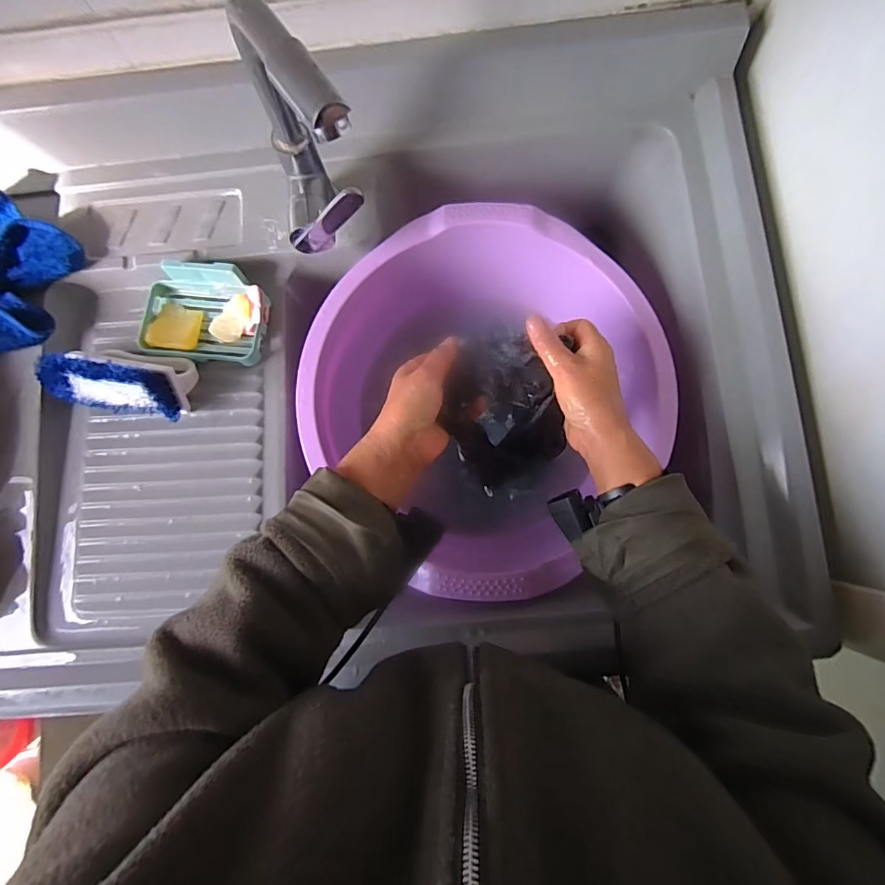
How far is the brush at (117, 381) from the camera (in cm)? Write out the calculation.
Edges: (35, 368), (192, 389)
Real span across the view: about 17.2 cm
Span in pixels = sqrt((192 - 35)^2 + (389 - 368)^2) = 158 px
Focal length: about 470 px
Depth = focal length * real span / span in pixels = 470 * 17.2 / 158 = 51.2 cm
